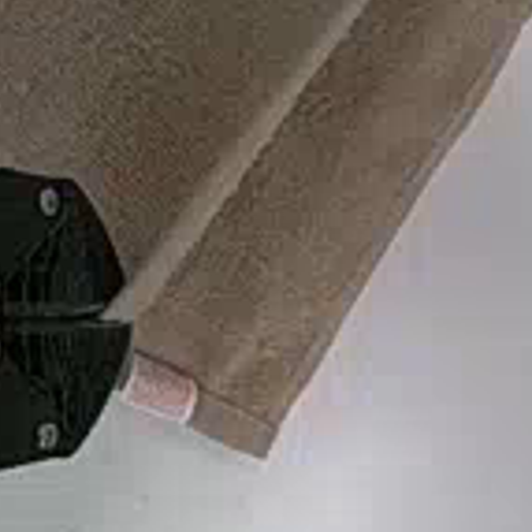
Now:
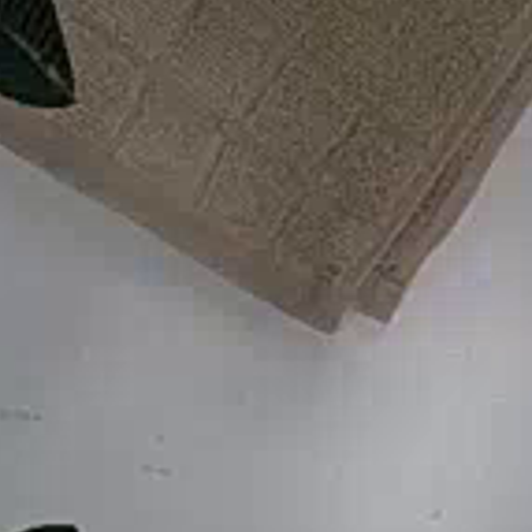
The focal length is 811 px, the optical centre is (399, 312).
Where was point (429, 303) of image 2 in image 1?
[313, 416]
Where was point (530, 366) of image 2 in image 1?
[395, 468]
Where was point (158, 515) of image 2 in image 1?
out of view
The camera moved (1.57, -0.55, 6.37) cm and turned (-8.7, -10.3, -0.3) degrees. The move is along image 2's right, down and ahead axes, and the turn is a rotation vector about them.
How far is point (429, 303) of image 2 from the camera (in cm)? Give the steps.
In image 1: (313, 416)
Lens distortion: small
Corrected for the turn = (313, 416) rotated by (8.7, 10.3, 0.3) degrees = (459, 292)
Shift in x = 459 - 429 = 30 px
Pixels from centre = 459 - 399 = 60 px
Depth = (focal length * move right - pixels from centre * move ahead) / shift = (811 * 1.57 - 60 * 6.37) / 30 = (1273.27 - 382.2) / 30 = 891.07 / 30 = 29.7 cm
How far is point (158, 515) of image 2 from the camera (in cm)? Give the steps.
In image 1: out of view, so can't triangulate
Estimated depth ~ 29.1 cm
